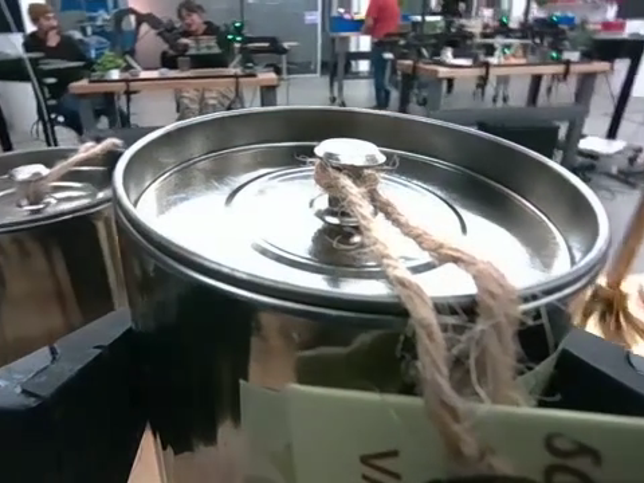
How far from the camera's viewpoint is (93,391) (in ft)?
0.212

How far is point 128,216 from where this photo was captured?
71 millimetres

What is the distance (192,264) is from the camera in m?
0.062

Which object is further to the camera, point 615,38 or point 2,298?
point 615,38

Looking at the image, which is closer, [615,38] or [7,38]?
[7,38]

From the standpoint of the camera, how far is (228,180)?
4.65 inches

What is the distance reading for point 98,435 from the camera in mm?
66

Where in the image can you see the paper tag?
(413,436)

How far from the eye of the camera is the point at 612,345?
0.080 m

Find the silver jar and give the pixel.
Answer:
[360,255]

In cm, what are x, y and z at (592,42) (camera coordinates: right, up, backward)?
(198.1, 147.0, -338.8)

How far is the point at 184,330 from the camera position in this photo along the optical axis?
0.066 meters

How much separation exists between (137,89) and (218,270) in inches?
98.60

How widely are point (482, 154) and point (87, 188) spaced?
0.126 metres

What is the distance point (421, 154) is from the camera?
0.138 m

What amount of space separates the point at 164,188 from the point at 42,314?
55mm

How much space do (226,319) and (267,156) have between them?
0.257ft

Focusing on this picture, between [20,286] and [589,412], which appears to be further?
[20,286]

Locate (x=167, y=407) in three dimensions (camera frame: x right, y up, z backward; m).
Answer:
(-0.029, -0.030, -0.077)
